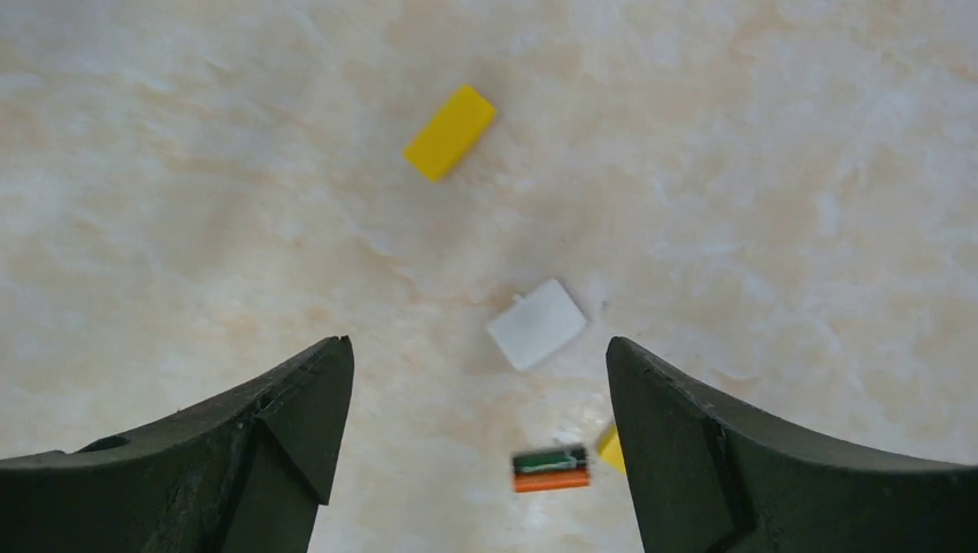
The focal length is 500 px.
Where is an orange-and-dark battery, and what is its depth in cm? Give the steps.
Position in the image: (569, 478)
Opposite edges: (513, 484), (588, 477)
Apparent size = sqrt((588 - 513)^2 + (484 - 477)^2) = 75 px
True size: about 4.2 cm
Distance = focal length * true size / apparent size = 500 * 4.2 / 75 = 28.0 cm
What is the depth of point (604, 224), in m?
0.286
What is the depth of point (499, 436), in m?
0.289
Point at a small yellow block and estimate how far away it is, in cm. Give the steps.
Position in the image: (450, 135)
Opposite edges: (418, 170), (482, 97)
Apparent size = sqrt((482 - 418)^2 + (170 - 97)^2) = 97 px
True size: about 5.3 cm
Distance = focal length * true size / apparent size = 500 * 5.3 / 97 = 27.3 cm
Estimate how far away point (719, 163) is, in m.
0.282
